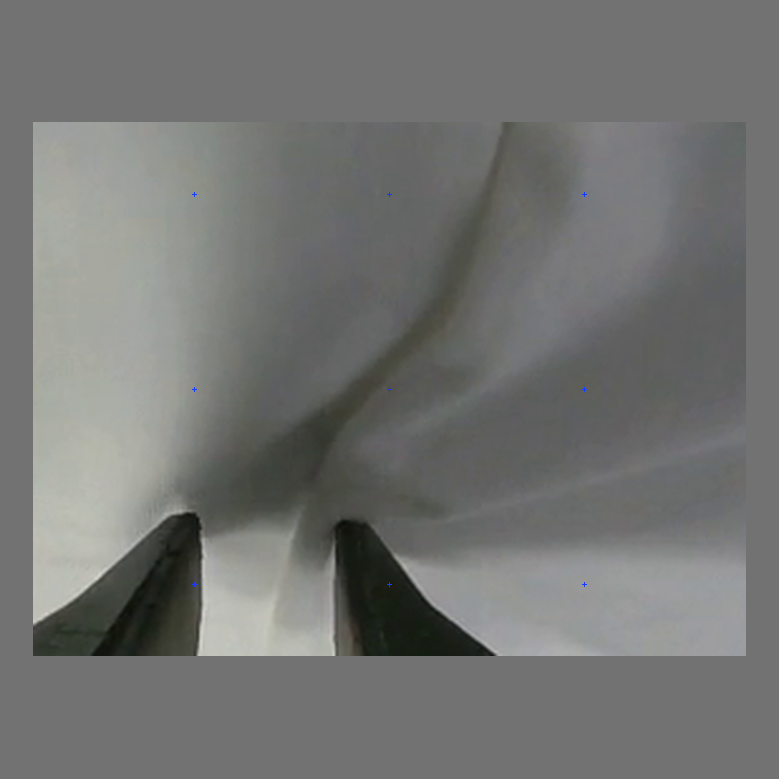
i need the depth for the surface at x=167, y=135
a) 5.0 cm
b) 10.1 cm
b

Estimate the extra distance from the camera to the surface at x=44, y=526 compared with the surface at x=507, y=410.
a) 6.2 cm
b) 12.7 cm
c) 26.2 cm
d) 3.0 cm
d

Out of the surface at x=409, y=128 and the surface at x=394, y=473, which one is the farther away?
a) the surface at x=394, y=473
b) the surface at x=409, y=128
a

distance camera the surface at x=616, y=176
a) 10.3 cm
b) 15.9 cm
a

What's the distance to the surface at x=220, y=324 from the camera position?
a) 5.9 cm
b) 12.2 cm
b

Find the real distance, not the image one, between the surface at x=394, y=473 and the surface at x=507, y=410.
2.0 cm

